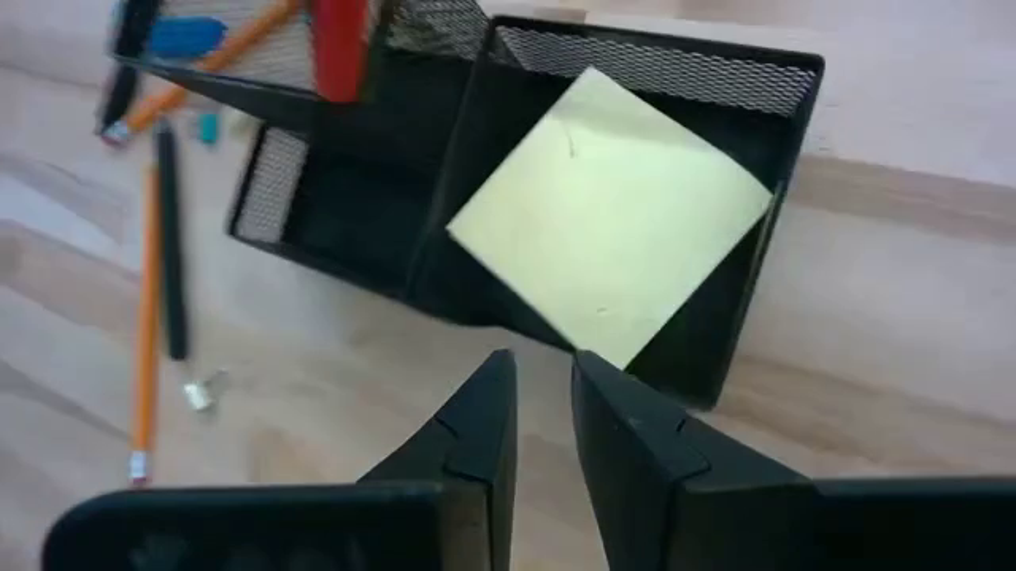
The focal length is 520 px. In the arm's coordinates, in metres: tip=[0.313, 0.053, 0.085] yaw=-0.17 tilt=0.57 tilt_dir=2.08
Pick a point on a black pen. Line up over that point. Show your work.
Black pen: at (175, 306)
Going straight down, the gripper lands at: (628, 349)
Error right in the picture: about -0.239 m
Error up in the picture: about 0.019 m
Picture right, in the arm's axes = (cos(yaw), sin(yaw)) = (cos(-0.17), sin(-0.17)) = (0.986, -0.169)
Picture up, in the arm's axes = (-sin(yaw), cos(yaw)) = (0.169, 0.986)
Move = error right * picture right + error up * picture up = -0.239 * (0.986, -0.169) + 0.019 * (0.169, 0.986) = (-0.232, 0.059) m
Target = tip + move = (0.313, 0.053) + (-0.232, 0.059) = (0.081, 0.112) m
Length of the move = sqrt((-0.232)^2 + 0.059^2) = 0.239 m
Lined up already (within 0.02 m)? 0.239 >= 0.02, so no
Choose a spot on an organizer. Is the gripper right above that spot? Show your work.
Organizer: at (361, 176)
Going straight down, the gripper lands at: (628, 349)
Error right in the picture: about -0.124 m
Error up in the picture: about 0.080 m
Picture right, in the arm's axes = (cos(yaw), sin(yaw)) = (cos(-0.17), sin(-0.17)) = (0.986, -0.169)
Picture up, in the arm's axes = (-sin(yaw), cos(yaw)) = (0.169, 0.986)
Move = error right * picture right + error up * picture up = -0.124 * (0.986, -0.169) + 0.080 * (0.169, 0.986) = (-0.109, 0.100) m
Target = tip + move = (0.313, 0.053) + (-0.109, 0.100) = (0.204, 0.153) m
Length of the move = sqrt((-0.109)^2 + 0.100^2) = 0.148 m
Lined up (within 0.02 m)? 0.148 >= 0.02, so no
